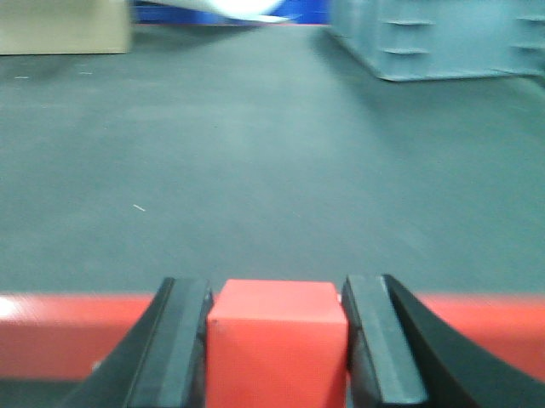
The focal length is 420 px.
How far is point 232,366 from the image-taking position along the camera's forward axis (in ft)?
0.299

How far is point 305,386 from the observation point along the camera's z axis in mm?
90

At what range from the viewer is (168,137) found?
0.669 meters

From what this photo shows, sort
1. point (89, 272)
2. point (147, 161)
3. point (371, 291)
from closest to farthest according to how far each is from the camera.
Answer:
1. point (371, 291)
2. point (89, 272)
3. point (147, 161)

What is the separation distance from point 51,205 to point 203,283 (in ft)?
1.581

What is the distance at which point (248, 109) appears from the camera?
2.531ft

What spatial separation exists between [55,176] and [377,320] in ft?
1.884

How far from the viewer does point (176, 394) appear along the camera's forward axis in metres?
0.067

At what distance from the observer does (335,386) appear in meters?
0.091

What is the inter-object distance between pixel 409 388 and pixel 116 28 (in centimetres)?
115.7

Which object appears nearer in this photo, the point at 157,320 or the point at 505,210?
the point at 157,320

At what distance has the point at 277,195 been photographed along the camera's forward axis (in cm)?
52.4

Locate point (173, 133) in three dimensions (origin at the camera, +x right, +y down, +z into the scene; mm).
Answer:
(-160, -90, 678)

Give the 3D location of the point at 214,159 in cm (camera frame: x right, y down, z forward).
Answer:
(-8.4, -4.4, 60.2)

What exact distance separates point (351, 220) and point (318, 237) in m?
0.051

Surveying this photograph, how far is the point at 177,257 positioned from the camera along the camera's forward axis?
423mm

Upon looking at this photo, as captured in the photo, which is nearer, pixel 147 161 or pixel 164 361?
pixel 164 361

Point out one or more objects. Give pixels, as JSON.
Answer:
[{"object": "glossy red metal rail", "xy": [69, 326]}]
